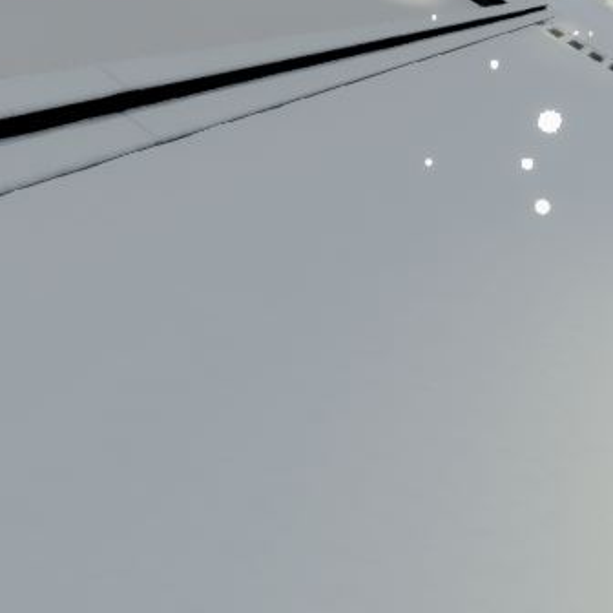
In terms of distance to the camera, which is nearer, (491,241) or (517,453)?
(517,453)

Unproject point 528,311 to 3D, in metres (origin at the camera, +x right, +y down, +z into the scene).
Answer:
(1.94, 0.03, 4.98)

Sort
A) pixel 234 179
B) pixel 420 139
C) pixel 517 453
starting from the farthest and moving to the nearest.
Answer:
pixel 420 139 > pixel 234 179 > pixel 517 453

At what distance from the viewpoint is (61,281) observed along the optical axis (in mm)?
3468

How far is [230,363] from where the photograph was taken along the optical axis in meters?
3.50

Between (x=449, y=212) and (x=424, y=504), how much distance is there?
3140 millimetres

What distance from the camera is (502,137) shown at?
771 cm

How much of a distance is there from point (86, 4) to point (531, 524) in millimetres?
6398

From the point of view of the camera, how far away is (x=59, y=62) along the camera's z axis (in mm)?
5299

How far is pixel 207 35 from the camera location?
6.86 metres

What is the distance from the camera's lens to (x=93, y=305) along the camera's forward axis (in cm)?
345

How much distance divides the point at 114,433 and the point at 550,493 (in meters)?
2.56

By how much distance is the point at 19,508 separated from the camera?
2677 millimetres

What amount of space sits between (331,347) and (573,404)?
195 cm

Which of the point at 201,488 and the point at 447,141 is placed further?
the point at 447,141

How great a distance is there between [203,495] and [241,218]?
2.09 metres

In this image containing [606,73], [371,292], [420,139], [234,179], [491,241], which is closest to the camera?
[371,292]

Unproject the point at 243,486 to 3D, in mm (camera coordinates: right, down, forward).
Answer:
(-278, 829, 3055)

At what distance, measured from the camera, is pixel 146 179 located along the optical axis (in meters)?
4.32

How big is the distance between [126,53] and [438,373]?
14.6 feet

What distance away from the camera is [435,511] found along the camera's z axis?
3.33 meters

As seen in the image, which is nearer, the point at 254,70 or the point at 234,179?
the point at 234,179

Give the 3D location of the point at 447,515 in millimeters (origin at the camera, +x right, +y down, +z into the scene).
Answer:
(786, 1105, 3340)
